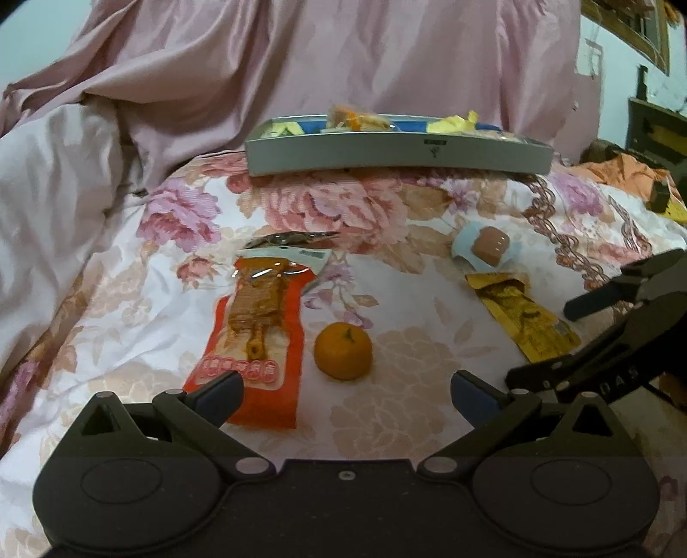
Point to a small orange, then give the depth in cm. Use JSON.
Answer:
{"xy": [342, 351], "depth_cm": 18.7}

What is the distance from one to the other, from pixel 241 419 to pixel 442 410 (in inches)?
4.47

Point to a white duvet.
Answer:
(52,180)

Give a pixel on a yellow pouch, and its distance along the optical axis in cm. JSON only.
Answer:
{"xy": [522, 320], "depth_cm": 22.4}

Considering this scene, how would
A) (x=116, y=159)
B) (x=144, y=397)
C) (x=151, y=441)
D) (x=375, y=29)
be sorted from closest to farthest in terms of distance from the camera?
1. (x=151, y=441)
2. (x=144, y=397)
3. (x=116, y=159)
4. (x=375, y=29)

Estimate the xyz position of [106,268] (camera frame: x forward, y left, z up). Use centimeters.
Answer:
(27.6, 26.2, 2.9)

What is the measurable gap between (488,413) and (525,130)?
2.582 feet

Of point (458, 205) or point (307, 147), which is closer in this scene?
point (307, 147)

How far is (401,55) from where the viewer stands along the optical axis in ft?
1.589

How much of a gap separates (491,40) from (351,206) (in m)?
0.626

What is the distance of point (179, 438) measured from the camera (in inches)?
2.71

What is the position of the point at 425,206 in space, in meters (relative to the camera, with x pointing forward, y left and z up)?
(0.337, -0.087, 0.098)

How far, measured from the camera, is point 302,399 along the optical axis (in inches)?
7.12

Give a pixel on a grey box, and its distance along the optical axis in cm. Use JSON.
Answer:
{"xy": [399, 150], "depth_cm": 28.7}

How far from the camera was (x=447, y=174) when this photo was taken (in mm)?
325

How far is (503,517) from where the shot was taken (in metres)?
0.041

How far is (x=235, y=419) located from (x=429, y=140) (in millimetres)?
289

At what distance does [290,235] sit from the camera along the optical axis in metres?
0.282

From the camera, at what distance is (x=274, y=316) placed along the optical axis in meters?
0.196

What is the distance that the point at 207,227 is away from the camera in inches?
12.43

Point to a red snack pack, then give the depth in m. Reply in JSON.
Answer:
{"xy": [258, 331], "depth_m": 0.193}

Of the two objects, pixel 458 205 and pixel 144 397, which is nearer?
pixel 144 397
